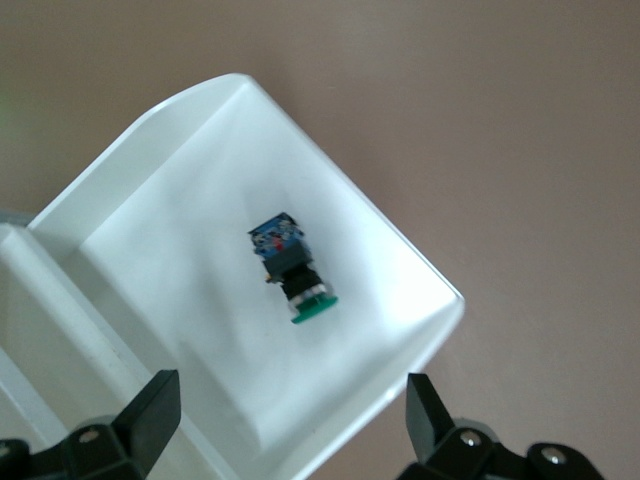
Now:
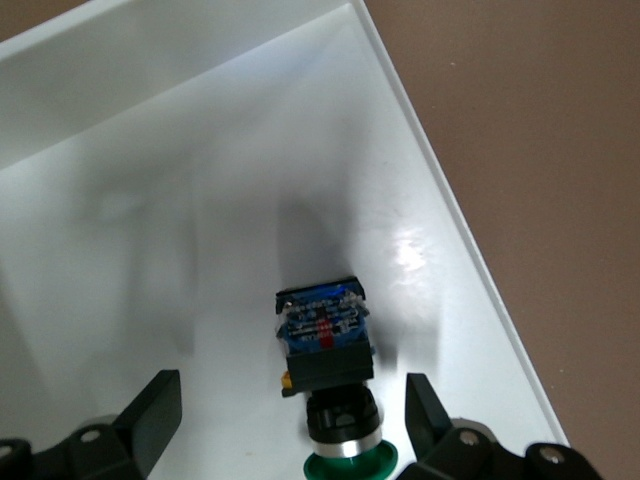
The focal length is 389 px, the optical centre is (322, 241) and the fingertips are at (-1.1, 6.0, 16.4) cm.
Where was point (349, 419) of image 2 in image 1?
[302, 281]
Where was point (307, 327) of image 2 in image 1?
[267, 243]
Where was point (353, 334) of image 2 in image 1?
[291, 239]
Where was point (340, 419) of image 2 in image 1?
[297, 282]
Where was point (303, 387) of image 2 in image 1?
[275, 273]
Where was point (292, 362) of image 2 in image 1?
[266, 263]
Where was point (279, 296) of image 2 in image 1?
[250, 234]
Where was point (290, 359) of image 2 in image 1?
[265, 261]
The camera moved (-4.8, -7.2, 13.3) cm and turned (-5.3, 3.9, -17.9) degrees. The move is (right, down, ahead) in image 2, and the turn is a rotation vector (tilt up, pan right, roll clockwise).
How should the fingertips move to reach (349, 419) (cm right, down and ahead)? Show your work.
Match in image 1: (302, 281)
Lens distortion: small
With the camera's turn undone = (302, 281) rotated by (5.3, -3.9, 17.9) degrees = (270, 233)
Parallax in y = 233 - 419 = -186 px
Pixels from centre = 233 - 241 = -8 px
Depth = (focal length × move down - pixels from centre × move ahead) / parallax = (389 × (-7.2) - (-8) × 13.3) / (-186) = (-2800.8 - (-106.4)) / (-186) = -2694.4 / (-186) = 14.5 cm
Right of the camera = (x - centre x) × depth / focal length = (349 - 322) × 14.5 / 389 = 1.0 cm
Down from the camera = (y - centre y) × depth / focal length = (419 - 241) × 14.5 / 389 = 6.6 cm
From the fingertips = (right, down, depth) - fingertips = (1.0, 6.6, 14.5) - (-1.1, 6.0, 16.4) = (2.1, 0.6, -1.9) cm
Between the fingers? maybe
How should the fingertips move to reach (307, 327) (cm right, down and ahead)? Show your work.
Match in image 1: (267, 243)
Lens distortion: small
With the camera's turn undone = (267, 243) rotated by (5.3, -3.9, 17.9) degrees = (247, 186)
Parallax in y = 186 - 327 = -141 px
Pixels from centre = 186 - 241 = -55 px
Depth = (focal length × move down - pixels from centre × move ahead) / parallax = (389 × (-7.2) - (-55) × 13.3) / (-141) = (-2800.8 - (-731.5)) / (-141) = -2069.3 / (-141) = 14.7 cm
Right of the camera = (x - centre x) × depth / focal length = (307 - 322) × 14.7 / 389 = -0.6 cm
Down from the camera = (y - centre y) × depth / focal length = (327 - 241) × 14.7 / 389 = 3.2 cm
From the fingertips = (right, down, depth) - fingertips = (-0.6, 3.2, 14.7) - (-1.1, 6.0, 16.4) = (0.5, -2.8, -1.7) cm
Between the fingers? no
